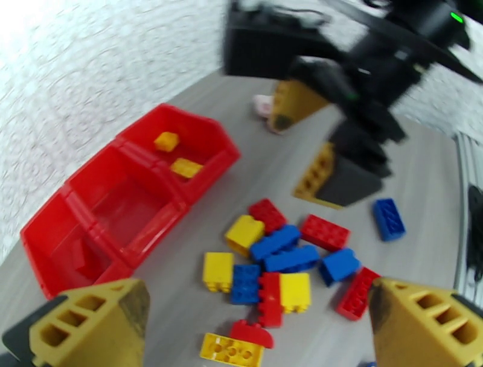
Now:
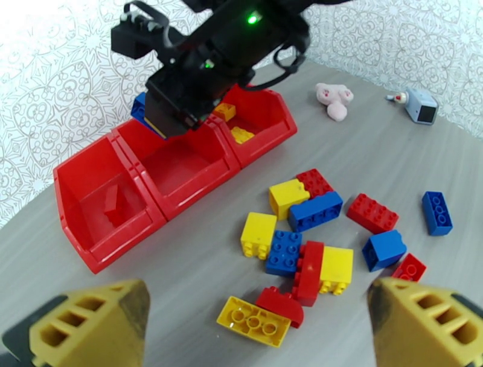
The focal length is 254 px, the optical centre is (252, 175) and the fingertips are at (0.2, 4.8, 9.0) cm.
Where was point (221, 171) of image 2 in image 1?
[173, 214]
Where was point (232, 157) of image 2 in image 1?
[180, 198]
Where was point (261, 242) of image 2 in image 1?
[223, 280]
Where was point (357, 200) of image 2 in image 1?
[306, 221]
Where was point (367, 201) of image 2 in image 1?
[317, 222]
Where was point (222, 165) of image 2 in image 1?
[172, 207]
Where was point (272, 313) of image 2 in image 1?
[246, 342]
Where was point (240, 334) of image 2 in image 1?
[223, 363]
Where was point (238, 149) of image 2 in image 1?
[185, 187]
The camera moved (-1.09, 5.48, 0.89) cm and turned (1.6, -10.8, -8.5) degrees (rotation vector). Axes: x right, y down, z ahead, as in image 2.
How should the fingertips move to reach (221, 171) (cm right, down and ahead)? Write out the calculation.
In image 1: (173, 214)
Lens distortion: small
Without the rotation = (173, 214) rotated by (-1.6, 10.8, 8.5) degrees = (218, 211)
Disparity in y = 211 − 171 = 40 px
Pixels from centre = 211 − 175 = 36 px
Depth = (focal length × move down − pixels from centre × move ahead) / disparity = (254 × 5.48 − 36 × 0.89) / 40 = (1391.92 − 32.04) / 40 = 1359.88 / 40 = 34.0 cm
Right of the camera = (x − centre x) × depth / focal length = (221 − 252) × 34.0 / 254 = -4.1 cm
Down from the camera = (y − centre y) × depth / focal length = (171 − 175) × 34.0 / 254 = -0.5 cm
Offset = (right, down, depth) − fingertips = (-4.1, -0.5, 34.0) − (0.2, 4.8, 9.0) = (-4.3, -5.3, 25.0) cm
Would the fingertips close on that exact spot? no
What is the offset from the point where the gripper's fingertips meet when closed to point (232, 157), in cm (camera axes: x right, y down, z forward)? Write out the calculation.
In image 1: (180, 198)
Lens distortion: small
Without the rotation = (180, 198) rotated by (-1.6, 10.8, 8.5) degrees = (226, 197)
Disparity in y = 197 − 157 = 40 px
Pixels from centre = 197 − 175 = 22 px
Depth = (focal length × move down − pixels from centre × move ahead) / disparity = (254 × 5.48 − 22 × 0.89) / 40 = (1391.92 − 19.58) / 40 = 1372.34 / 40 = 34.3 cm
Right of the camera = (x − centre x) × depth / focal length = (232 − 252) × 34.3 / 254 = -2.7 cm
Down from the camera = (y − centre y) × depth / focal length = (157 − 175) × 34.3 / 254 = -2.4 cm
Offset = (right, down, depth) − fingertips = (-2.7, -2.4, 34.3) − (0.2, 4.8, 9.0) = (-2.9, -7.2, 25.3) cm
Would the fingertips close on that exact spot? no
